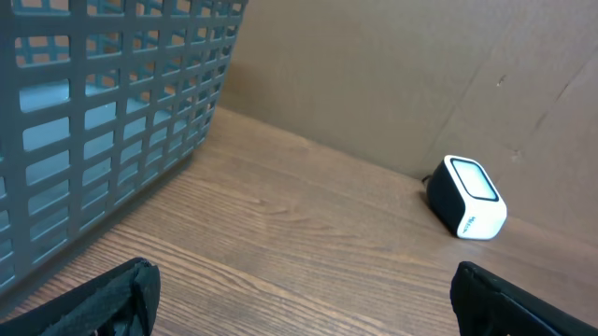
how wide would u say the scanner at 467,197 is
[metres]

Just about 0.140m.

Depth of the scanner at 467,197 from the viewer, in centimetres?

Depth: 45.7cm.

